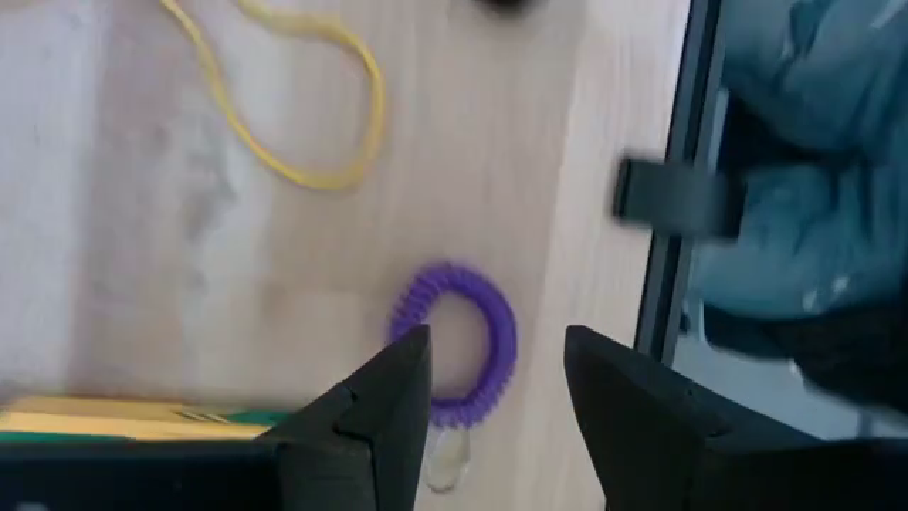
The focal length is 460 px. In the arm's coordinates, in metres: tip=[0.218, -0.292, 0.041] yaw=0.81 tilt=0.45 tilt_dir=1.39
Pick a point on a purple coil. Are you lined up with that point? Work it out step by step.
Purple coil: pixel (446, 277)
Where the gripper would land: (440, 306)
Offset right in the picture ≈ 0.002 m
Offset up in the picture ≈ 0.008 m
Picture right, in the arm's axes = (cos(yaw), sin(yaw)) = (cos(0.81), sin(0.81)) = (0.689, 0.724)
Picture up, in the arm's axes = (-sin(yaw), cos(yaw)) = (-0.724, 0.689)
Move = offset right × picture right + offset up × picture up = 0.002 × (0.689, 0.724) + 0.008 × (-0.724, 0.689) = (-0.004, 0.007) m
New position = tip + move = (0.218, -0.292) + (-0.004, 0.007) = (0.214, -0.285) m
Length of the move = √((-0.004)² + 0.007²) = 0.008 m
Lined up (within 0.02 m)? 0.008 < 0.02, so yes
